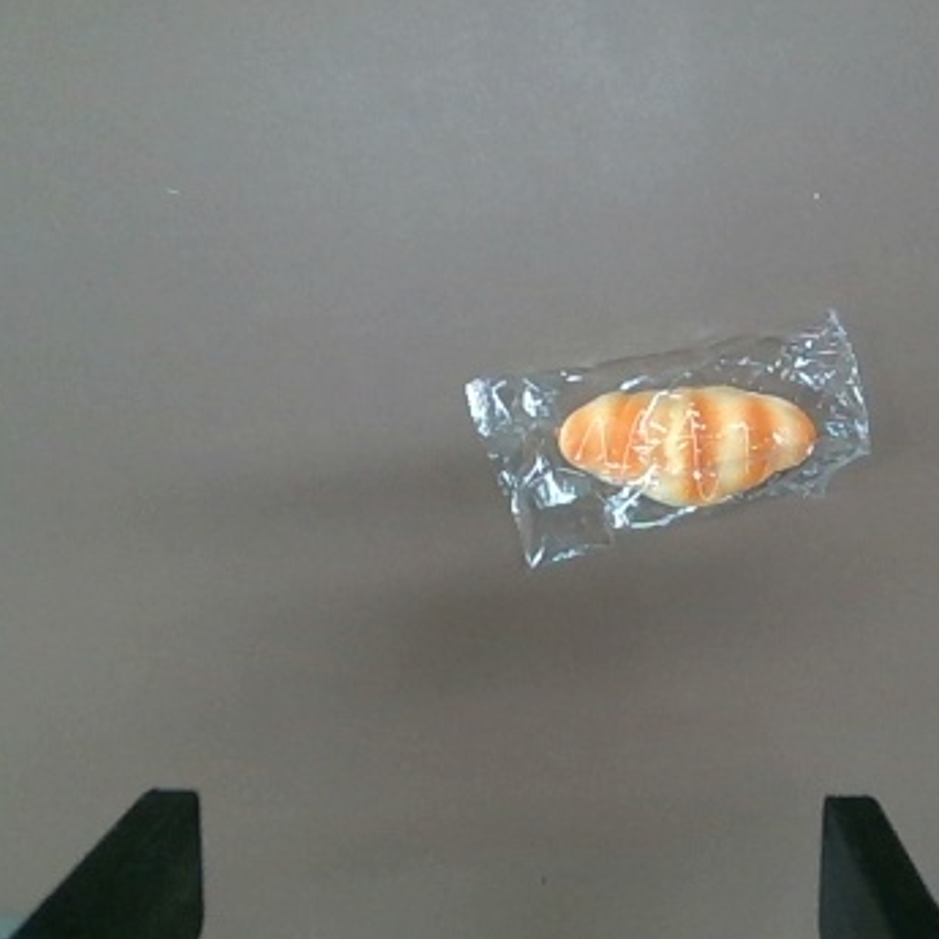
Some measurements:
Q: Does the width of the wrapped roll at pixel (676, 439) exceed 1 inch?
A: yep
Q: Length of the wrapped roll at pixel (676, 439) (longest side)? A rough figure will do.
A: 14 centimeters
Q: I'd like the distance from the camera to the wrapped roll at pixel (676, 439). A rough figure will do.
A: 55 centimeters
